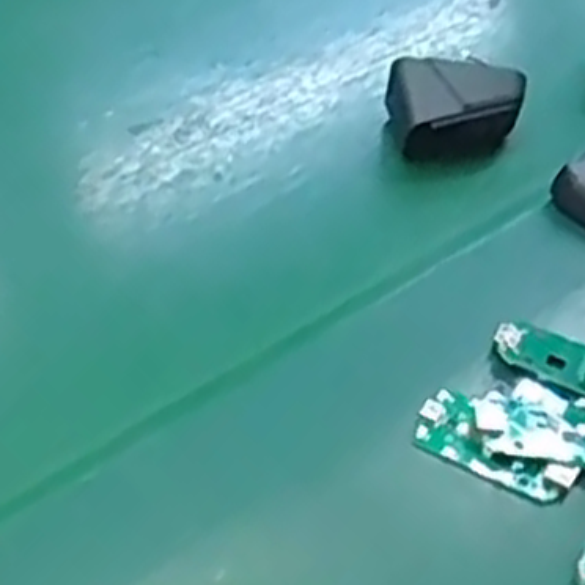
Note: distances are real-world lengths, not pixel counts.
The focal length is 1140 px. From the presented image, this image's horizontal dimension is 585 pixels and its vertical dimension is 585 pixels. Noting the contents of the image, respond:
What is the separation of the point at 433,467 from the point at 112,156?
244 millimetres

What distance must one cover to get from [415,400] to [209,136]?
197 millimetres

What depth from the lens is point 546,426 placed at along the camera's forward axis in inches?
17.90

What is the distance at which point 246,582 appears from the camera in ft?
1.335

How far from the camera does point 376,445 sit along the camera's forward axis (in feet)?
1.494

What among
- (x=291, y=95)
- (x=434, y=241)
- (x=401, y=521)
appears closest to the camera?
(x=401, y=521)

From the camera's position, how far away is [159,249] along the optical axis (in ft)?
1.825

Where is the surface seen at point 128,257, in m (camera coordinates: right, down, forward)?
(-0.081, -0.017, 0.560)

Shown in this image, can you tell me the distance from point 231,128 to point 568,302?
19.7cm

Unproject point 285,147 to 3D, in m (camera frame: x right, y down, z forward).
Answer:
(-0.004, -0.075, 0.587)

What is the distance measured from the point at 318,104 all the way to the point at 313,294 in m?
0.131

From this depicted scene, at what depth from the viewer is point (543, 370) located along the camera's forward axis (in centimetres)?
47.8

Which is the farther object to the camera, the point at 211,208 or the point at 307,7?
the point at 307,7

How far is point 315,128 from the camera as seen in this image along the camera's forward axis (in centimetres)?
59.7

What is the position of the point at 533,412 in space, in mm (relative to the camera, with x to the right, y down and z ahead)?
(97, 48, 460)

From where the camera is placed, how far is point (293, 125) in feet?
1.963

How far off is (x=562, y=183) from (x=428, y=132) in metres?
0.071

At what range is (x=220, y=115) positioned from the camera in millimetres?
603

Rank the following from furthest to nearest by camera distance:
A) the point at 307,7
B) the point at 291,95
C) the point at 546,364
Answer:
the point at 307,7
the point at 291,95
the point at 546,364

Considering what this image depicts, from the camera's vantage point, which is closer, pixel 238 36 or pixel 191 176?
pixel 191 176

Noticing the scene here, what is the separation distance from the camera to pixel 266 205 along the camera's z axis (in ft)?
1.848

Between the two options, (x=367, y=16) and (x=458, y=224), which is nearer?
(x=458, y=224)

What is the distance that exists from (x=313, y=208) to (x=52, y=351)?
0.144 m
